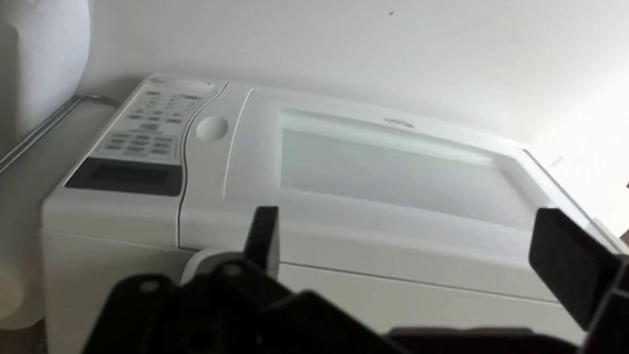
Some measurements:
The distance of the surface at (386, 12) from the surface at (624, 9) is about 28.8 centimeters.
From where the picture was taken, the surface at (163, 223) is about 33.9 centimeters away.
The distance between the lens and the surface at (220, 265) is 11.8 centimeters.
The z-distance from the camera to the surface at (386, 12) is 56.4 centimeters.
The surface at (624, 9) is at a depth of 56.8 centimeters.
The nearer to the camera, of the surface at (383, 322) and the surface at (536, 64), is the surface at (383, 322).
